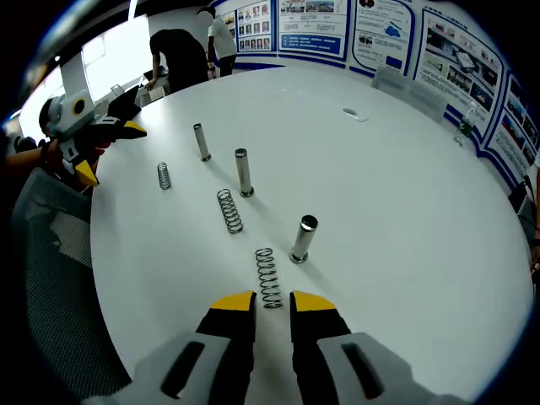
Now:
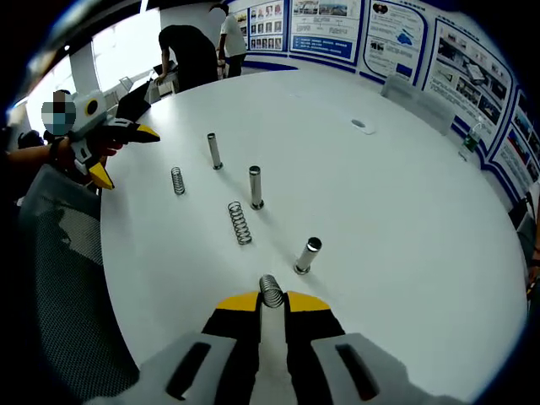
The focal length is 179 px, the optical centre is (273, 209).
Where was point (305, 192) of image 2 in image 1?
[297, 178]
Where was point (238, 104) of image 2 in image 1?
[227, 100]
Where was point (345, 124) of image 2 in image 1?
[336, 113]
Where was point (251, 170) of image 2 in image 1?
[236, 153]
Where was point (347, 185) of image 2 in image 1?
[342, 169]
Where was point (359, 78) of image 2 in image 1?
[349, 73]
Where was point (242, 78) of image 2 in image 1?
[232, 76]
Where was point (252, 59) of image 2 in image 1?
[242, 60]
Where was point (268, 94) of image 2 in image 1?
[257, 89]
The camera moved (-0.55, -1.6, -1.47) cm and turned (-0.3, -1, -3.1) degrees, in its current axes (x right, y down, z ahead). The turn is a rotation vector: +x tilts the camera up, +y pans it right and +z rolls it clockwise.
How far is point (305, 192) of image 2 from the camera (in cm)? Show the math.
In image 1: (297, 178)
Lens distortion: small
With the camera's turn undone = (297, 178) rotated by (0.3, 1, 3.1) degrees = (302, 178)
Disparity in y = 178 − 192 = -14 px
Pixels from centre = 178 − 209 = -31 px
Depth = (focal length × move down − pixels from centre × move ahead) ÷ disparity = (179 × (-1.6) − (-31) × (-1.47)) ÷ (-14) = (-286.4 − 45.57) ÷ (-14) = -331.97 ÷ (-14) = 23.7 cm
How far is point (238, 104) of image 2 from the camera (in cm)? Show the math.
In image 1: (227, 100)
Lens distortion: too large to triangulate
Depth by eye ≈ 43.4 cm
